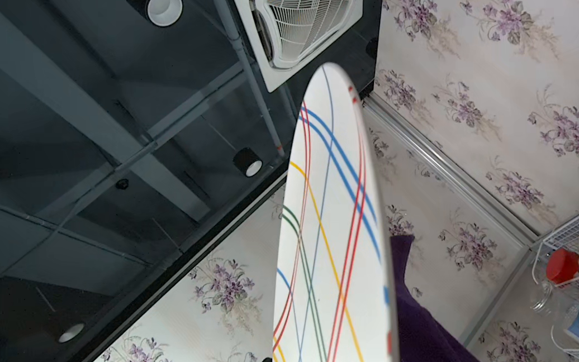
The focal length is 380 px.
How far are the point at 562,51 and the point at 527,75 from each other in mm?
80

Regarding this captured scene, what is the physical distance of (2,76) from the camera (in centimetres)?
244.1

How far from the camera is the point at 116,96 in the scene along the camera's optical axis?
113.04 inches

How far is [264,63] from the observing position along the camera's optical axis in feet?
8.219

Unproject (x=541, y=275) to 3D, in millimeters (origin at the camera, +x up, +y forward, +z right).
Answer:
(-191, 699, 534)

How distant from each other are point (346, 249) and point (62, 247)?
307.7 centimetres

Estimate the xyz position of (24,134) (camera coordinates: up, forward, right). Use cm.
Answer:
(25.7, 273.0, -150.4)

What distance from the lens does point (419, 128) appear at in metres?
0.913

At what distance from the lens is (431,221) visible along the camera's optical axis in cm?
87.7

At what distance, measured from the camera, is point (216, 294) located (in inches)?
35.28

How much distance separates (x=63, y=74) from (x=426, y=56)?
1.883m

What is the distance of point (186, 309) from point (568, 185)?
2.718ft

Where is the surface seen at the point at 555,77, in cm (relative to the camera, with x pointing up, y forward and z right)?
(15.4, 51.1, 41.7)

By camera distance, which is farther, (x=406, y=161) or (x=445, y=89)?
(x=406, y=161)

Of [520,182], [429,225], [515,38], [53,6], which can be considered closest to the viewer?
[515,38]

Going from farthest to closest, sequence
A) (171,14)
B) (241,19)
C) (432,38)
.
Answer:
(241,19)
(171,14)
(432,38)

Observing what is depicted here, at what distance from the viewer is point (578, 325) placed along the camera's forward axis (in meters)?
0.547

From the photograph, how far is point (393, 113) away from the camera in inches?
37.64

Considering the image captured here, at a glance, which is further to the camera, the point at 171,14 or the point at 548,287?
the point at 171,14

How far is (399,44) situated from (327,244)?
720 mm

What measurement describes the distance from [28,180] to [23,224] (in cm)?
30.0

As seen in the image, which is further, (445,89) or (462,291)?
(462,291)

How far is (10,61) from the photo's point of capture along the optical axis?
1.919 meters
